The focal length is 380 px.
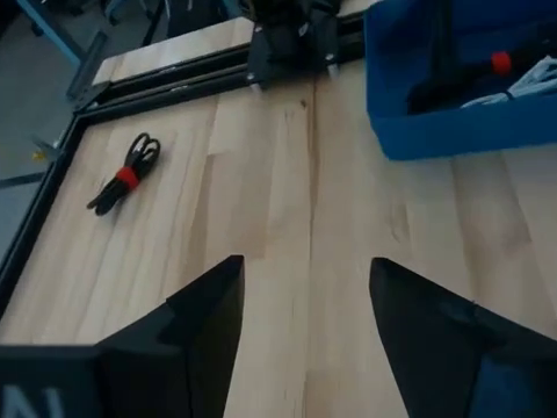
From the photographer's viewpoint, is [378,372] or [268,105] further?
[268,105]

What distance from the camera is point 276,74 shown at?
0.49 m

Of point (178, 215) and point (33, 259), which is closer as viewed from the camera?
point (178, 215)

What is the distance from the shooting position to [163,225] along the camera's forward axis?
0.45m

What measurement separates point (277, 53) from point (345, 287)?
1.038ft

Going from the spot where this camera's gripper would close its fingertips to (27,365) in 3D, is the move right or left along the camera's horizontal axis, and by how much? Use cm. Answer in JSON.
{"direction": "left", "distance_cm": 3.3}

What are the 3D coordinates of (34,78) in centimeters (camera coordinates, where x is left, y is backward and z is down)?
(192.2, -294.0, -102.7)

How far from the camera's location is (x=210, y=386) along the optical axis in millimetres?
71

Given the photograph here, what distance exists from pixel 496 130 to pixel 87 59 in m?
3.02

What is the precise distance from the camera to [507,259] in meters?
0.30

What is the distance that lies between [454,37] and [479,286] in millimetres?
302

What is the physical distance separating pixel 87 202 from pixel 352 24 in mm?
428

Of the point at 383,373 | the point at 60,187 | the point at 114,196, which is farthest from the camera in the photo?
the point at 60,187

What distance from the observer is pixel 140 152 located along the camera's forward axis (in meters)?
0.50

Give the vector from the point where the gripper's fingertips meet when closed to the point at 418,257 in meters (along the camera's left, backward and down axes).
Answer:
(-0.110, -0.214, 0.022)

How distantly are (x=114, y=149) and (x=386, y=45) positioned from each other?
0.41m

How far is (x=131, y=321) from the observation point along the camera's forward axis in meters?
0.39

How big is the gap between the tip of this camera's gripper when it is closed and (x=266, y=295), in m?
0.25

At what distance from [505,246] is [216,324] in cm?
30.5

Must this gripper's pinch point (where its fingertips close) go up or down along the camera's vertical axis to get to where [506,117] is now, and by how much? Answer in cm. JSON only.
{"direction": "up", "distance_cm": 9.7}

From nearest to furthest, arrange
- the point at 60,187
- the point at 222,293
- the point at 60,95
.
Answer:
1. the point at 222,293
2. the point at 60,187
3. the point at 60,95

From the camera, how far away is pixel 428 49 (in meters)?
0.44

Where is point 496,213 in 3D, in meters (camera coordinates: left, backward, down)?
(-0.187, -0.321, 0.003)

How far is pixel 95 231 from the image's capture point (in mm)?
478

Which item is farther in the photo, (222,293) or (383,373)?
(383,373)

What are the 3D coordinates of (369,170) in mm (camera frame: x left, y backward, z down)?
(-94, -389, -40)

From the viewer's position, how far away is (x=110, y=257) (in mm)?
445
